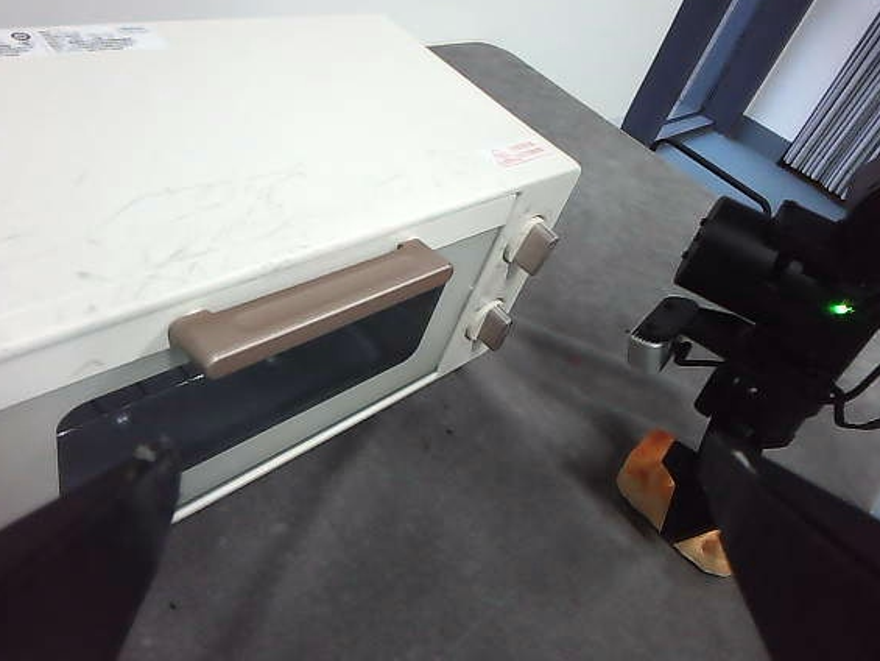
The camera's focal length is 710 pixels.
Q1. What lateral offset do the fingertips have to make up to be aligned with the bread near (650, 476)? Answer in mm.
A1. right by 146 mm

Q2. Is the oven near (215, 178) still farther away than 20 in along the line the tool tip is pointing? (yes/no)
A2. no

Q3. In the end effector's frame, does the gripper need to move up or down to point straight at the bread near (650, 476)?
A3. down

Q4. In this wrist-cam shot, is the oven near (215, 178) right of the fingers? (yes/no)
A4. no

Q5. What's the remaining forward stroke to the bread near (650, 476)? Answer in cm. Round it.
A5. 32 cm

